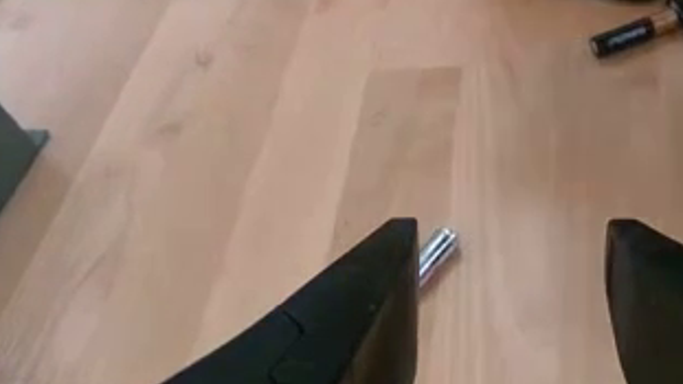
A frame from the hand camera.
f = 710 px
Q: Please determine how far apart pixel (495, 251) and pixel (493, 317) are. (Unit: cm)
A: Measured point to point, pixel (495, 251) and pixel (493, 317) are 2.8 centimeters apart.
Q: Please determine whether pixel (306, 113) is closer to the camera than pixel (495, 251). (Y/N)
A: N
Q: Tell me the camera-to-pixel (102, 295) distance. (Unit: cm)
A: Pixel (102, 295) sits 32.3 centimeters from the camera.
